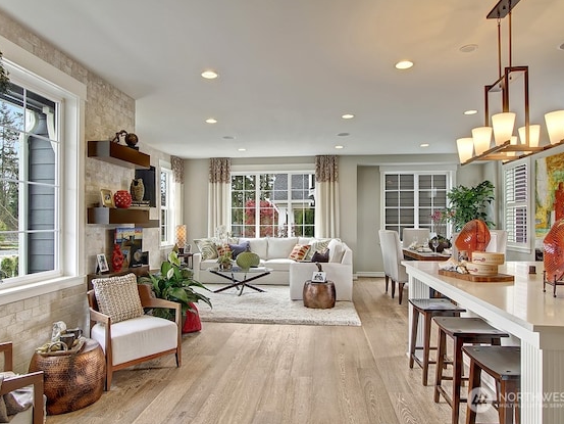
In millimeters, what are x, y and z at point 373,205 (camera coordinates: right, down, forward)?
(2003, -134, 8621)

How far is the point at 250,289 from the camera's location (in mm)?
6815

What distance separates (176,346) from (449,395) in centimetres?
215

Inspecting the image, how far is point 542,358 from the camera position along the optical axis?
137cm

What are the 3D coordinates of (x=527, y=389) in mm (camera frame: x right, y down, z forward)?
(910, 658, 1483)

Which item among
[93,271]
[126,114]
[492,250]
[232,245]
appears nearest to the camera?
[93,271]

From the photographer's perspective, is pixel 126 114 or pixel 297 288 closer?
pixel 126 114

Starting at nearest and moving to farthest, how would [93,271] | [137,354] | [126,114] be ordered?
1. [137,354]
2. [93,271]
3. [126,114]

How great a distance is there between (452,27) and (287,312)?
3.74 m

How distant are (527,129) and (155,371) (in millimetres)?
3350

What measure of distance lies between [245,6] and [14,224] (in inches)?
90.1

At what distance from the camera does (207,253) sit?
7.53m

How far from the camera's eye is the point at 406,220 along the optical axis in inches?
336

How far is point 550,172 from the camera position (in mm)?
6035

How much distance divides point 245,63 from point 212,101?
1179 mm

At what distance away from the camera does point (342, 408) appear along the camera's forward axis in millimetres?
2650

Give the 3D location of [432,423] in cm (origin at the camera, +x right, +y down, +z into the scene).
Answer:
(93, 131, 246)

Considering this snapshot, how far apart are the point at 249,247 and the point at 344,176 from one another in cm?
249

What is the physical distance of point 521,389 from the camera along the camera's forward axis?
1532 mm

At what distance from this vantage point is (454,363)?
235 centimetres

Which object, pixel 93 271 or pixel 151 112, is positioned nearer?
pixel 93 271

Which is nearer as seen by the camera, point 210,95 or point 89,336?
point 89,336

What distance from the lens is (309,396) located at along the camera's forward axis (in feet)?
9.22
